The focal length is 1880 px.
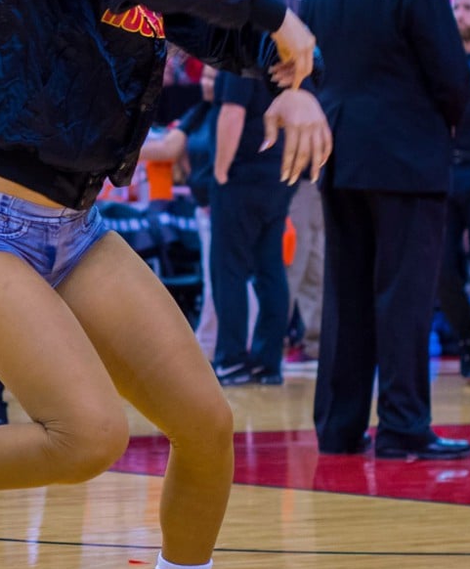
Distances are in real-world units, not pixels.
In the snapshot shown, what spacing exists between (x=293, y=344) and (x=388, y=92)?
203 inches

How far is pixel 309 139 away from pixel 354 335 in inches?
144

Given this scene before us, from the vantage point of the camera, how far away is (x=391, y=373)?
6487 mm

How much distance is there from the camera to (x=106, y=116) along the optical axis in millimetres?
3196

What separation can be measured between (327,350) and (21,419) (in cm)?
145

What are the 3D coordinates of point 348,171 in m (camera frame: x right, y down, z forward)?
(0.39, -0.38, 6.39)

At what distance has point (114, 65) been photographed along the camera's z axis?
10.6 feet

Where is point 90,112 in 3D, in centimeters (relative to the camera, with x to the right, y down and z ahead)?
(-25, -29, 318)

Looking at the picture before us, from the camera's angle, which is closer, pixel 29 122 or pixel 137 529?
pixel 29 122

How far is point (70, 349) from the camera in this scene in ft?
10.3

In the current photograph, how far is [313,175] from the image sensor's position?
3244 mm

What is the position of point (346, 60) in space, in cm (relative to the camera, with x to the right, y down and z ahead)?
(38, -77, 646)

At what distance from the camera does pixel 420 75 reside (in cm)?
644

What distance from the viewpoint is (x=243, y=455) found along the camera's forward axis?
22.2 feet

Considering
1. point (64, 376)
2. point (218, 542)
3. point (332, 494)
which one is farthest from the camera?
point (332, 494)

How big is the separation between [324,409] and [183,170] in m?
4.82

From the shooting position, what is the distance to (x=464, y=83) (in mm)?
6362

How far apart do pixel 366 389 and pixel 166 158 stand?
4.21 metres

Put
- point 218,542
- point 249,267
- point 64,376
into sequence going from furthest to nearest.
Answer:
point 249,267 > point 218,542 > point 64,376

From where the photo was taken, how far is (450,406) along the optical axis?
864 centimetres

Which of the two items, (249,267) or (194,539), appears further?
(249,267)

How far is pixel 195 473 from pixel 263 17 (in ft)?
2.84

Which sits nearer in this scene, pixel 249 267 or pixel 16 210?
pixel 16 210
